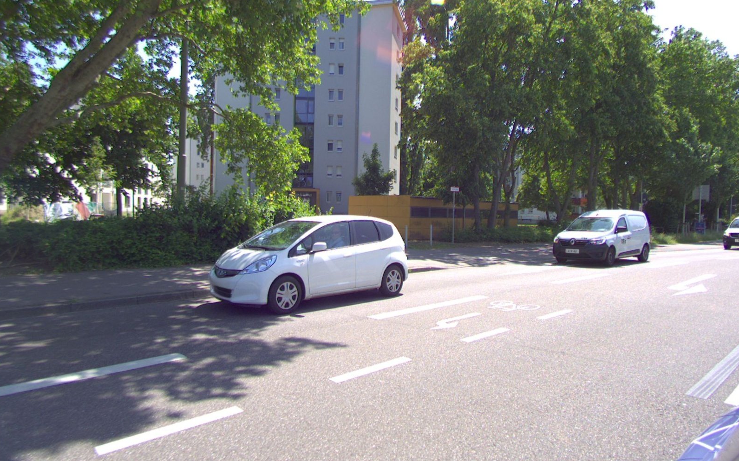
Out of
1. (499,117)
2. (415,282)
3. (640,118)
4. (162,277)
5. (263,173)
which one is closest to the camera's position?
(162,277)

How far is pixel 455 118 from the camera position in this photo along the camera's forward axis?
72.0 ft

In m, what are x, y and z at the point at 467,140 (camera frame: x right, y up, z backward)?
(4.44, 3.98, -21.30)

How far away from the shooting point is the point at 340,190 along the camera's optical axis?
49211mm

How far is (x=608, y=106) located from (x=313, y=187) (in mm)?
27076

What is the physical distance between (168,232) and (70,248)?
86.5 inches

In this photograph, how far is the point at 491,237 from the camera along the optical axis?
23376 mm

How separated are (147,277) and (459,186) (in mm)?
17113

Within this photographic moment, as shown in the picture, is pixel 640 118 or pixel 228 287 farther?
pixel 640 118

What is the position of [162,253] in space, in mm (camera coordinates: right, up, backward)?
(-5123, -566, -11111)

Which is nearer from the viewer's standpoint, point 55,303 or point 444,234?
point 55,303

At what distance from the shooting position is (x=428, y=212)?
25164 mm

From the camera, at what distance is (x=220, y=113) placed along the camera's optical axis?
19.1m

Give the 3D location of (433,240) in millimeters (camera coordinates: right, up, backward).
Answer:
(3150, -447, -23403)

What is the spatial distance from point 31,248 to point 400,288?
28.0ft

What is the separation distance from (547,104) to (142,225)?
21.4 metres

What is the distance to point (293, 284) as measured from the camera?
7238mm

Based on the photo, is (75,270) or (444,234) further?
(444,234)

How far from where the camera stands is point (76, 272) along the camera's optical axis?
9664 millimetres

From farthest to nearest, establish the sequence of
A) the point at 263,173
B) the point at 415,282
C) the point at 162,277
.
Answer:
the point at 263,173, the point at 415,282, the point at 162,277

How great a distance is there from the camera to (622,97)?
28.9 m

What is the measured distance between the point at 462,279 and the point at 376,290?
109 inches

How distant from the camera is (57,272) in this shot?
31.1ft
